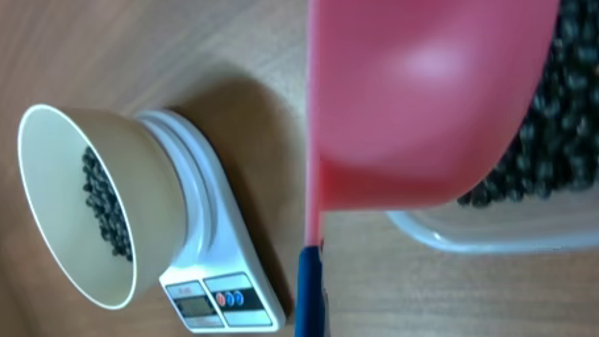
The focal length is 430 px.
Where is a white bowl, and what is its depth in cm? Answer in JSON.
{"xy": [58, 130], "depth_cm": 35.9}
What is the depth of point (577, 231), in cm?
15.1
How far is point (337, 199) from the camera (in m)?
0.101
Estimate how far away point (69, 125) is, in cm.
35.9
